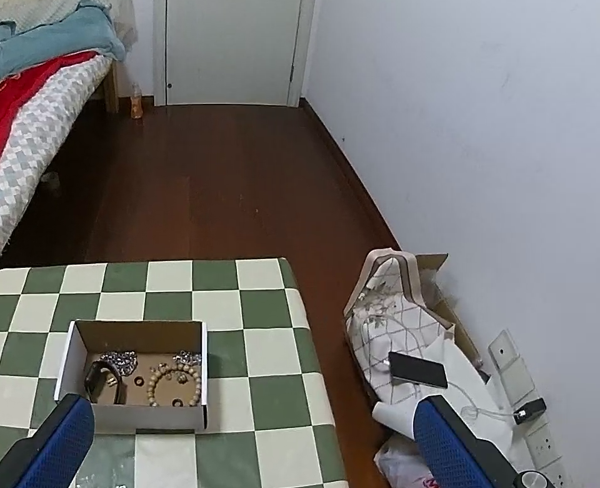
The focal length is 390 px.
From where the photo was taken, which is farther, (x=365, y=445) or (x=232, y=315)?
(x=365, y=445)

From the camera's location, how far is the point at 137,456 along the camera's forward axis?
376 millimetres

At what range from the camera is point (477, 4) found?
0.84 metres

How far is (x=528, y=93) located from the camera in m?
0.74

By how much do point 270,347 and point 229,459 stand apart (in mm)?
177

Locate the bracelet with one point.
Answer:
(175,385)

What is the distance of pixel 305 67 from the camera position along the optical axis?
90.02 inches

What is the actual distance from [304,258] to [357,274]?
194 millimetres

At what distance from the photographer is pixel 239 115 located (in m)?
2.24

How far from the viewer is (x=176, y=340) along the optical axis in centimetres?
47.8

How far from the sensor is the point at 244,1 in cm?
191.2

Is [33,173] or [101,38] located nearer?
[33,173]

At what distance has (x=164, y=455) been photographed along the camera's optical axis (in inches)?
15.16

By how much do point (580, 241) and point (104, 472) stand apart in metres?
0.89

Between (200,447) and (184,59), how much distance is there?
2.22 meters

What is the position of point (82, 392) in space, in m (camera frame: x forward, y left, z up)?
(0.415, 0.279, -0.189)

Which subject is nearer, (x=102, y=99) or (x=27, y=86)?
(x=27, y=86)

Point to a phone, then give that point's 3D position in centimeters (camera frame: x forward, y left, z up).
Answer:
(417, 370), at (82.7, -27.7, -28.1)

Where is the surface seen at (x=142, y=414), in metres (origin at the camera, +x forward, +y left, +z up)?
(0.375, 0.174, -0.189)
